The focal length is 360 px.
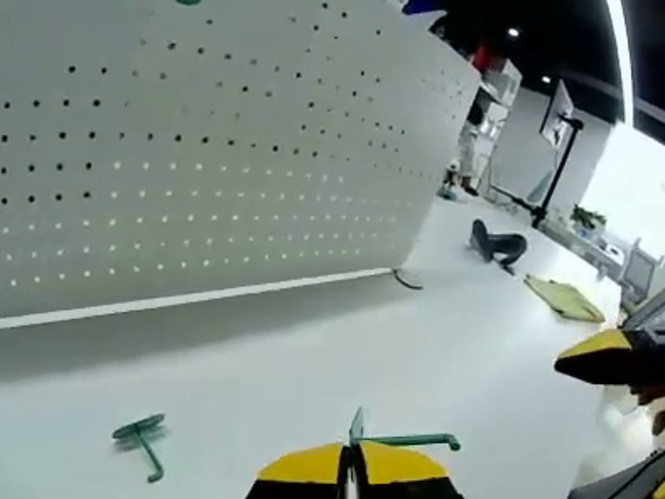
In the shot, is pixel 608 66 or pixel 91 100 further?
pixel 608 66

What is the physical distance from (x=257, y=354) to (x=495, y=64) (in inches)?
209.30

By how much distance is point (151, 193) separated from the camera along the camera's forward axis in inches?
11.20

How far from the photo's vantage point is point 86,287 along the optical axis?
0.279 metres

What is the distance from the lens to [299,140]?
14.08 inches

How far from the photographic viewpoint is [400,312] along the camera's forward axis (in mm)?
496

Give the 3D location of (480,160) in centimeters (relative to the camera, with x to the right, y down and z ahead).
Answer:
(205.2, -127.2, 460.5)

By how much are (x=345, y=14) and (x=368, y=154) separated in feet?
0.583

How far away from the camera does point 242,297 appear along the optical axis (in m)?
0.411

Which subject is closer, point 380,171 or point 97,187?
point 97,187

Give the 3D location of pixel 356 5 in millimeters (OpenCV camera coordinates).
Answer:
(23, -251, 304)

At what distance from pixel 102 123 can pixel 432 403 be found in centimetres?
40.5

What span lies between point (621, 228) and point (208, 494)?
19.710ft

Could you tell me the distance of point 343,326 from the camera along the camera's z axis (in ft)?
1.390

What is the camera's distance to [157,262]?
1.059ft

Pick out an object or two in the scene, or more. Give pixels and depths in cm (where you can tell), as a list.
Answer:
- yellow-green sheet (564,299): 79.6 cm
- green hook assembly (405,442)
- white perforated mounting plate (166,150): 27.5 cm

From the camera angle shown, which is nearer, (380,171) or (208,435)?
(208,435)

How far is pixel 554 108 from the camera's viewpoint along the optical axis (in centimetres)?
161.6
